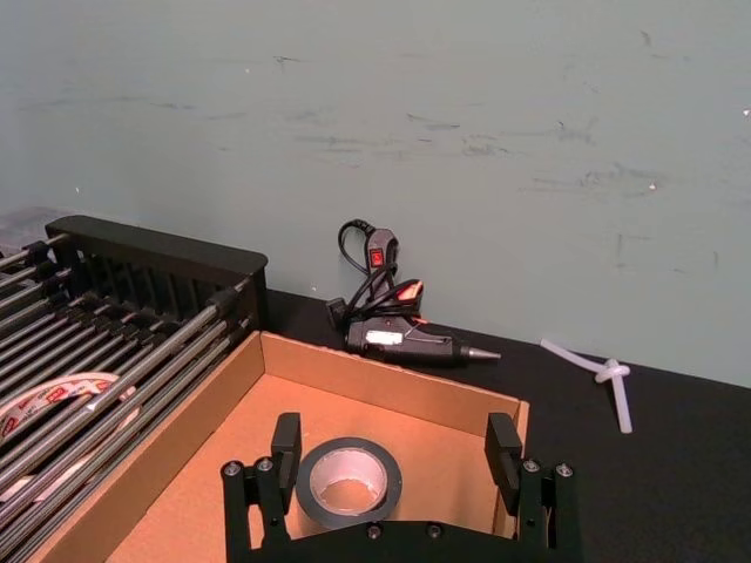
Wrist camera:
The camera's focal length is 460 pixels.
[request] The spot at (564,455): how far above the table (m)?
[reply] Its height is 0.000 m.
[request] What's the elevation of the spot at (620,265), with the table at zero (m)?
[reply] Its height is 0.091 m.
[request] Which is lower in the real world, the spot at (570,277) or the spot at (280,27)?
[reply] The spot at (570,277) is lower.
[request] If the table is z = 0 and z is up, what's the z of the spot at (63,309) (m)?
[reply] Its height is 0.018 m.
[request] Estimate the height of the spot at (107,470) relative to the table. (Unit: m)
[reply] Its height is 0.039 m.
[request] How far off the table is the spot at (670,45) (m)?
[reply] It's 0.237 m up.
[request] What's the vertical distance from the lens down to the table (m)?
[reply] The camera is at 0.252 m.
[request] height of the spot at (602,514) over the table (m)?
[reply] It's 0.000 m up.
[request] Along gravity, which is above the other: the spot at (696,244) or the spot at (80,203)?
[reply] The spot at (696,244) is higher.
